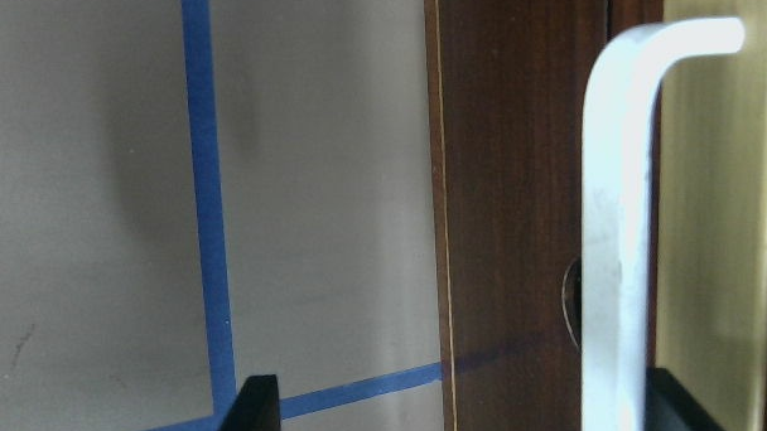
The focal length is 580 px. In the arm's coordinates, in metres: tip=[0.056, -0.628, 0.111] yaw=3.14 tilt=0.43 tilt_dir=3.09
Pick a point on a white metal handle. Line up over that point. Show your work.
White metal handle: at (618, 248)
Where the gripper would land: (329, 272)
Offset right in the image ≈ 0.015 m
Offset up in the image ≈ 0.047 m
Image right, in the arm's axes = (cos(yaw), sin(yaw)) = (cos(3.14), sin(3.14)) = (-1.000, 0.002)
Image up, in the arm's axes = (-sin(yaw), cos(yaw)) = (-0.002, -1.000)
Move = offset right * image right + offset up * image up = 0.015 * (-1.000, 0.002) + 0.047 * (-0.002, -1.000) = (-0.015, -0.047) m
Goal = tip + move = (0.056, -0.628) + (-0.015, -0.047) = (0.041, -0.675) m
Distance to move = sqrt((-0.015)^2 + (-0.047)^2) = 0.049 m
Lined up already (within 0.02 m)? 0.049 >= 0.02, so no
